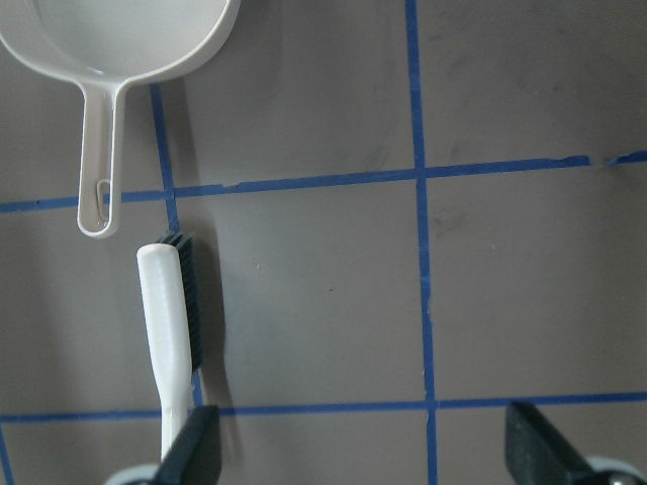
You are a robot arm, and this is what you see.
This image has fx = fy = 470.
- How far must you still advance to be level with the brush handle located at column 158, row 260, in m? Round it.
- around 0.26 m
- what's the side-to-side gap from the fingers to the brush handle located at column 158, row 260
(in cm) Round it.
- 16 cm left
